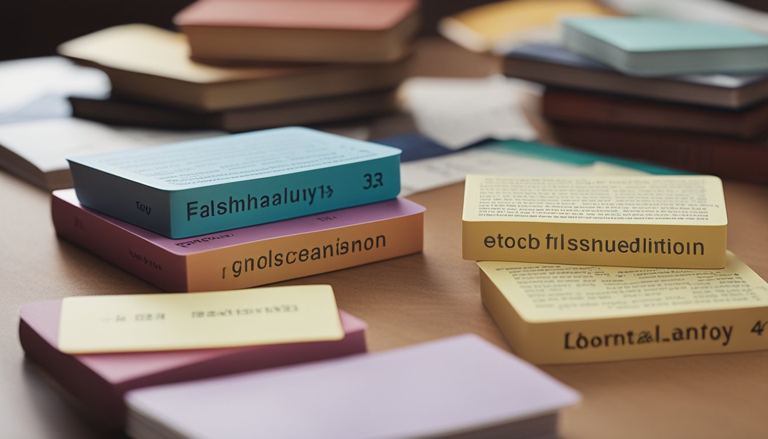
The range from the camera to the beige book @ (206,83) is 74.4 centimetres.
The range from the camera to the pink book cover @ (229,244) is 52.2 centimetres.
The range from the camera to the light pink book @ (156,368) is 44.1 centimetres.
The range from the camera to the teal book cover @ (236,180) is 53.3 centimetres.
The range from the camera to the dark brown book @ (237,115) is 76.7 centimetres.
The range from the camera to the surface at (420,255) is 57.7 centimetres.
